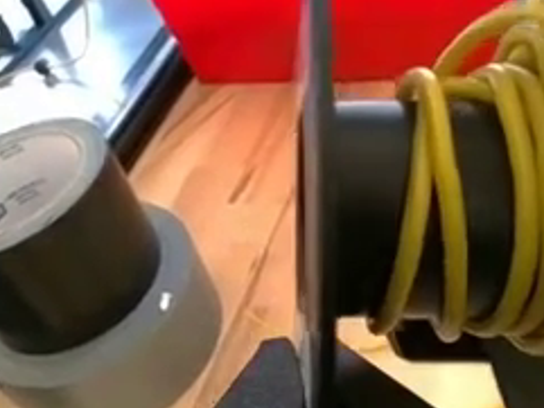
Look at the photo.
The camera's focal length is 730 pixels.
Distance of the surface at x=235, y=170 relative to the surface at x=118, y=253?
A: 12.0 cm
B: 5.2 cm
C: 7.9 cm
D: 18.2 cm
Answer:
D: 18.2 cm
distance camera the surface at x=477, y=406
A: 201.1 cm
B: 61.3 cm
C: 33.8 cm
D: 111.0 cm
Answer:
C: 33.8 cm
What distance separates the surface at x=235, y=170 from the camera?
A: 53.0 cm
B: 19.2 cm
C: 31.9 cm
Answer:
A: 53.0 cm
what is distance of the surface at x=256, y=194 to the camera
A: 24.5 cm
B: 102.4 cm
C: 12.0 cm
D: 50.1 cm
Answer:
D: 50.1 cm
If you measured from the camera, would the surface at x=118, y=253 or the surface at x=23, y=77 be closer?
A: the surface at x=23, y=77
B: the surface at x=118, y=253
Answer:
B: the surface at x=118, y=253
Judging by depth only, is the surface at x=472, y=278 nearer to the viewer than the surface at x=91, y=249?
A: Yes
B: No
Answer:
A: Yes
